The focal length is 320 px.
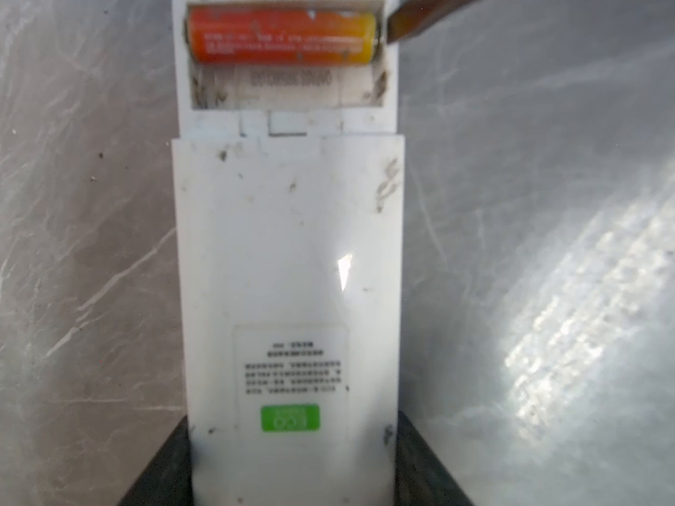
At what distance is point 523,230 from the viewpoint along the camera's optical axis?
0.285 feet

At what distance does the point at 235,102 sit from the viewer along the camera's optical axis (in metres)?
0.076

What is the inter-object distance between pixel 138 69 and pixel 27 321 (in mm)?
136

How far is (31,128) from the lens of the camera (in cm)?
12.2

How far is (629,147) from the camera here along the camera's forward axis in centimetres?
7.9

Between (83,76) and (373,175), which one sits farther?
(83,76)

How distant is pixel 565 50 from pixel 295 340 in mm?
88

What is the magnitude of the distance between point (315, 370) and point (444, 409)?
4.5cm

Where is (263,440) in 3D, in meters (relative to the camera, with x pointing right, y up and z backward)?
(-0.019, -0.045, -0.079)

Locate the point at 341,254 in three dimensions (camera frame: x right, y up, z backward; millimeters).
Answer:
(0, 0, -75)

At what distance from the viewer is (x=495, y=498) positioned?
0.100m

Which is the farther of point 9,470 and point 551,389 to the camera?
point 9,470

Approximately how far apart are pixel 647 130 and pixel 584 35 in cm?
2.4

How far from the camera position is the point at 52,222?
12.8cm

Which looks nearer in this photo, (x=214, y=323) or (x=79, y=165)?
(x=214, y=323)

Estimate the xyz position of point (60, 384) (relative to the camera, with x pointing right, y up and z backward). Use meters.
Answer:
(-0.143, -0.064, -0.145)

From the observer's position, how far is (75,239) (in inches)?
4.95

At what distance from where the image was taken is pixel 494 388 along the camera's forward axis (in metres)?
0.095

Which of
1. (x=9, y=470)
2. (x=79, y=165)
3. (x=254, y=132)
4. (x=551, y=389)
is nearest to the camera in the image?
(x=254, y=132)

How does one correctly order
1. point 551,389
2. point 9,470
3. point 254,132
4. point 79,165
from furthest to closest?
point 9,470, point 79,165, point 551,389, point 254,132

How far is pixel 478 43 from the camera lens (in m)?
0.082

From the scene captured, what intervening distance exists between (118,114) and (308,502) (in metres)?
0.136

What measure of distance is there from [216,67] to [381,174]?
4.7 centimetres
